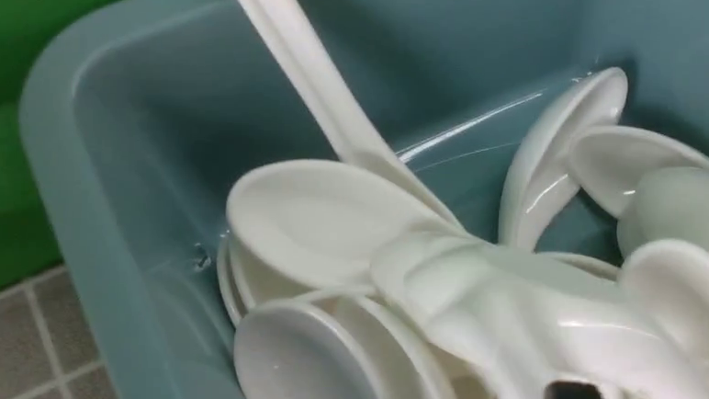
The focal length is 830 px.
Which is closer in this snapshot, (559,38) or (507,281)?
(507,281)

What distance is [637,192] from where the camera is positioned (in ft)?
0.869

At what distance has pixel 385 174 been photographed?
10.08 inches

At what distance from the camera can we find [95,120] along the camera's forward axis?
239 millimetres

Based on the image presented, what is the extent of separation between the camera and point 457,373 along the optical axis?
0.222 m

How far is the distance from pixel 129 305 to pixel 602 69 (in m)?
0.204

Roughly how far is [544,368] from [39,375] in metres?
0.182

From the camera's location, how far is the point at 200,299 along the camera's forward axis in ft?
0.791

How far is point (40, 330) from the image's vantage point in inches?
11.65

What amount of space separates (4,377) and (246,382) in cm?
10.5

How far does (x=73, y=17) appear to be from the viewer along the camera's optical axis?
23.8 cm

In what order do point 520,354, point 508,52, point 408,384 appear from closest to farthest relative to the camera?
point 520,354 → point 408,384 → point 508,52

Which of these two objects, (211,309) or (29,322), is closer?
(211,309)

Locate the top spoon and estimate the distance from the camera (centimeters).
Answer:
[513, 310], 19.1 centimeters

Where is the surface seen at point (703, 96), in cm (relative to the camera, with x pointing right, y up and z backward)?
(12.2, 3.6, -28.3)

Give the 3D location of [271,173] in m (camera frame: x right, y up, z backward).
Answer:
(-0.025, 0.008, -0.253)

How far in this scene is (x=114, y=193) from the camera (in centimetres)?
22.8

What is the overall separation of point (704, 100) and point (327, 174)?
0.452 feet
